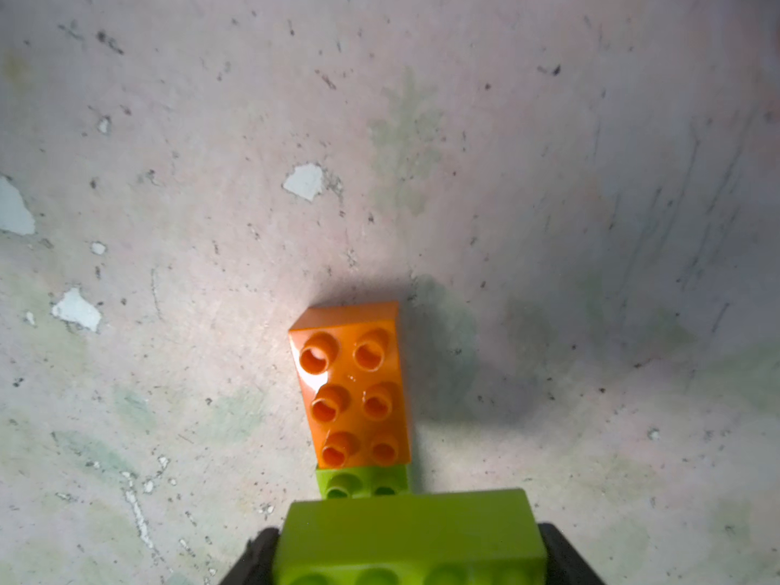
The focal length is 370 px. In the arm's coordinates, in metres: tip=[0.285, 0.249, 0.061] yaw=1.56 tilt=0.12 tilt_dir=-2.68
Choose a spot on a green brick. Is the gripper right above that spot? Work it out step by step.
Green brick: pixel (392, 570)
Spot straight below the gripper: (401, 539)
Error right in the image ≈ -0.001 m
Error up in the image ≈ 0.012 m, ignoring height (the point only appears below the landing spot because of the viewpoint)
Image right, in the arm's axes = (cos(yaw), sin(yaw)) = (cos(1.56), sin(1.56)) = (0.011, 1.000)
Image up, in the arm's axes = (-sin(yaw), cos(yaw)) = (-1.000, 0.011)
Move = error right × image right + error up × image up = -0.001 × (0.011, 1.000) + 0.012 × (-1.000, 0.011) = (-0.012, -0.001) m
Goal = tip + move = (0.285, 0.249) + (-0.012, -0.001) = (0.273, 0.248) m
Length of the move = √((-0.012)² + (-0.001)²) = 0.012 m
Lined up (within 0.02 m)? 0.012 < 0.02, so yes
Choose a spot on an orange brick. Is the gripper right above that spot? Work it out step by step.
Orange brick: pixel (342, 340)
Spot straight below the gripper: (401, 539)
Error right in the image ≈ -0.018 m
Error up in the image ≈ 0.042 m
Image right, in the arm's axes = (cos(yaw), sin(yaw)) = (cos(1.56), sin(1.56)) = (0.011, 1.000)
Image up, in the arm's axes = (-sin(yaw), cos(yaw)) = (-1.000, 0.011)
Move = error right × image right + error up × image up = -0.018 × (0.011, 1.000) + 0.042 × (-1.000, 0.011) = (-0.042, -0.018) m
Goal = tip + move = (0.285, 0.249) + (-0.042, -0.018) = (0.243, 0.231) m
Length of the move = √((-0.042)² + (-0.018)²) = 0.046 m
Lined up (within 0.02 m)? 0.046 ≥ 0.02, so no
